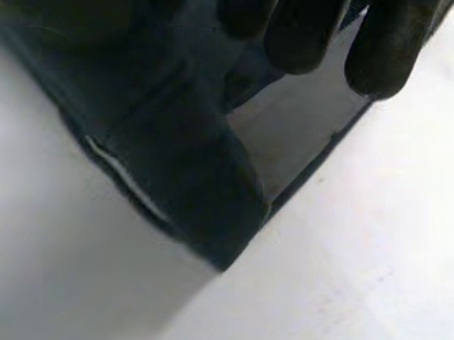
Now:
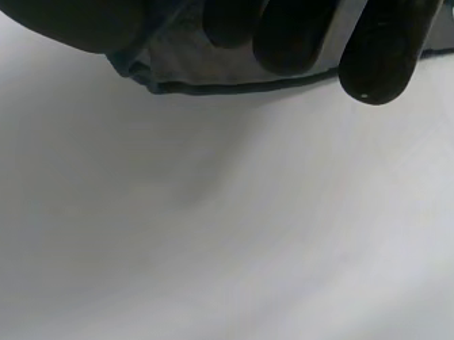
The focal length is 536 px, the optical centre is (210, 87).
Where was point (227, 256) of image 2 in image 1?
out of view
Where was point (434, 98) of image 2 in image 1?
out of view
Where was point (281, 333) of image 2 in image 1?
out of view
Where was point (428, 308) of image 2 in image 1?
out of view
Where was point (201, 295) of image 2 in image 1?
out of view
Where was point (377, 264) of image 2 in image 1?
out of view
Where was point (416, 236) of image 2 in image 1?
out of view
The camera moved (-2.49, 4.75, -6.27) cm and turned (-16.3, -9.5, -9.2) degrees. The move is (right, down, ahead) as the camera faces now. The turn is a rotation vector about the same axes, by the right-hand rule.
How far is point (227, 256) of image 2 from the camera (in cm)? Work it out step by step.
In image 1: out of view, so can't triangulate
Depth: about 21.8 cm
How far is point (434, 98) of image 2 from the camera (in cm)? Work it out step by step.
In image 1: out of view, so can't triangulate
Depth: about 28.5 cm
